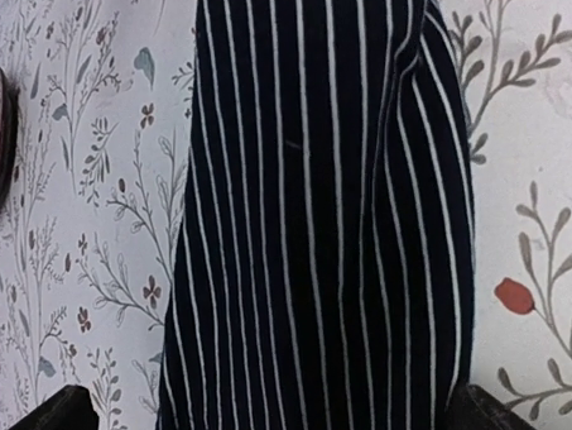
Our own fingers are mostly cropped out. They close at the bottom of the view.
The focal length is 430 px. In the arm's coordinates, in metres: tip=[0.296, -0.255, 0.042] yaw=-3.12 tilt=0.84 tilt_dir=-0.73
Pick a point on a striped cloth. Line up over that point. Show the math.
Striped cloth: pixel (320, 320)
Spot straight below the gripper: (347, 376)
Error right in the picture ≈ -0.010 m
Error up in the picture ≈ 0.016 m
Picture right, in the arm's axes = (cos(yaw), sin(yaw)) = (cos(-3.12), sin(-3.12)) = (-1.000, -0.022)
Picture up, in the arm's axes = (-sin(yaw), cos(yaw)) = (0.022, -1.000)
Move = error right × picture right + error up × picture up = -0.010 × (-1.000, -0.022) + 0.016 × (0.022, -1.000) = (0.010, -0.016) m
New position = tip + move = (0.296, -0.255) + (0.010, -0.016) = (0.306, -0.271) m
Distance to move = √(0.010² + (-0.016)²) = 0.019 m
Lined up to begin with (within 0.02 m)? 0.019 < 0.02, so yes
